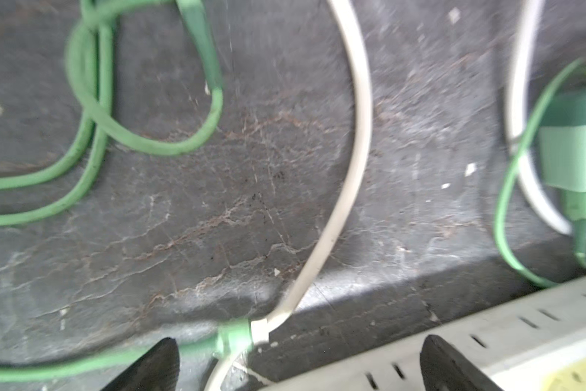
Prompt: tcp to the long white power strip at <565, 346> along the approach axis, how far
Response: 1.1cm

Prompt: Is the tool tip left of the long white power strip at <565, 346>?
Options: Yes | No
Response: Yes

